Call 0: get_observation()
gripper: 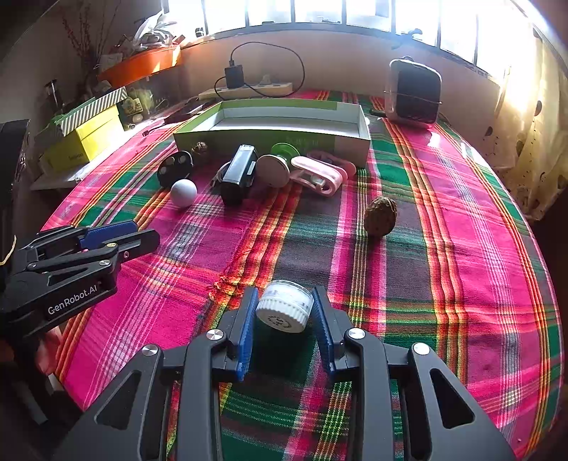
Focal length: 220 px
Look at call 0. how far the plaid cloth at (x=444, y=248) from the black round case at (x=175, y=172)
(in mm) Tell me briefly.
They're about 274 mm apart.
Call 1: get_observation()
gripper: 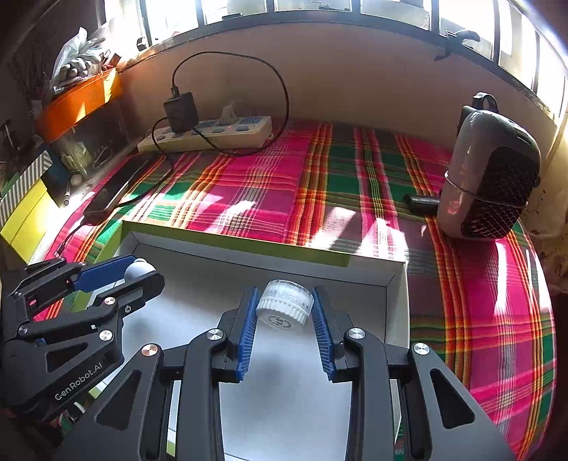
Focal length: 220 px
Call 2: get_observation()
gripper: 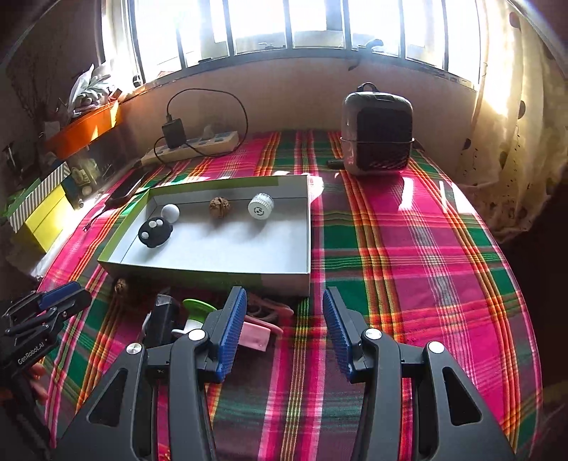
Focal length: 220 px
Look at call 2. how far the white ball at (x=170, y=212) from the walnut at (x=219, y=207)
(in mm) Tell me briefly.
Just about 73 mm.
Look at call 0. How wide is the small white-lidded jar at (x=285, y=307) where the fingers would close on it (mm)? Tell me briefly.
About 25 mm, judging by the image.
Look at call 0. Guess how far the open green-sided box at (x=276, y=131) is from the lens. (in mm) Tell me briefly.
The open green-sided box at (x=276, y=131) sits about 211 mm away.
